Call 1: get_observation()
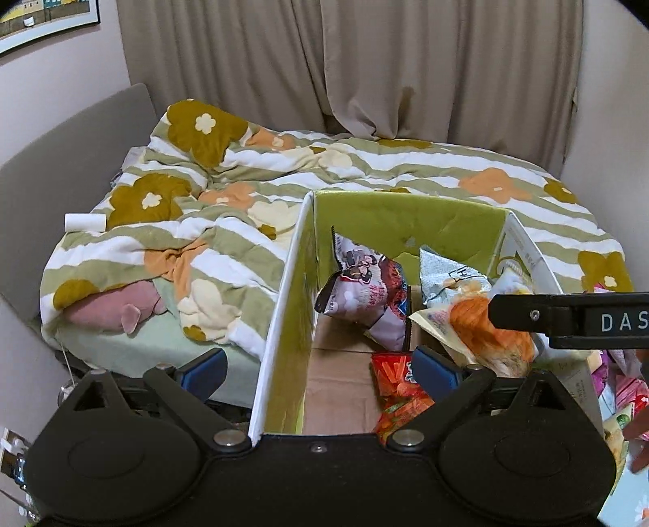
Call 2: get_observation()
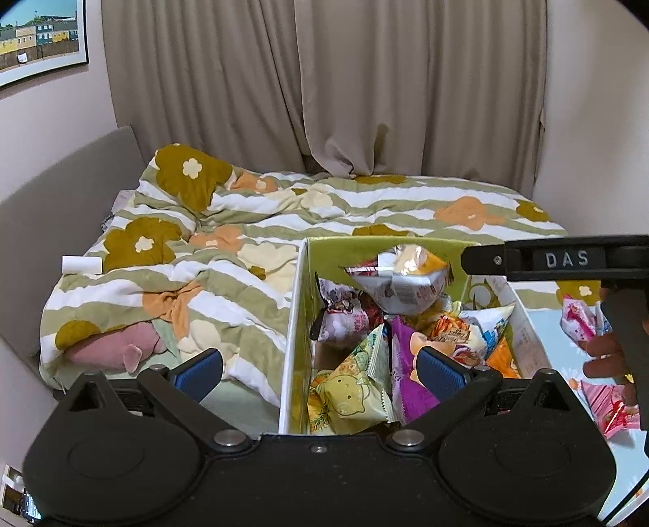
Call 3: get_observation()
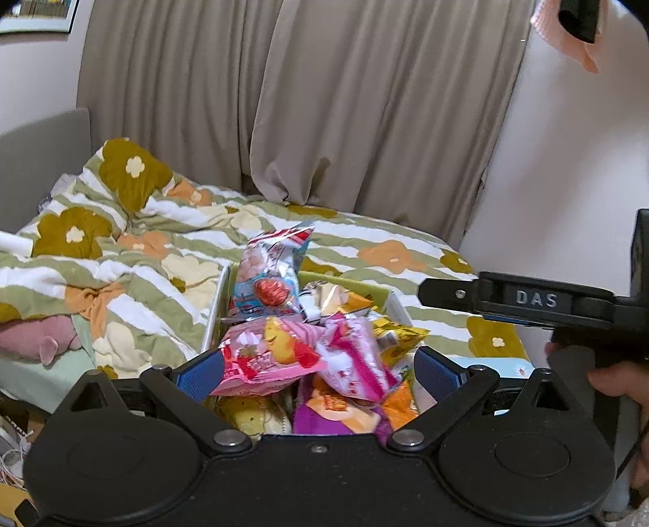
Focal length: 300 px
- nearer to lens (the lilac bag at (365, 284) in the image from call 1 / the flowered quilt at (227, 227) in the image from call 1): the lilac bag
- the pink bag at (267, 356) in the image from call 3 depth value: 9.1 in
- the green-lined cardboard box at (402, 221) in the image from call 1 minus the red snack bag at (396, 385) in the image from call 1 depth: 3.5 in
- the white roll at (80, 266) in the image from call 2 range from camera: 26.0 in
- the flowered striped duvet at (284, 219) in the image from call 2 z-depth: 39.6 in
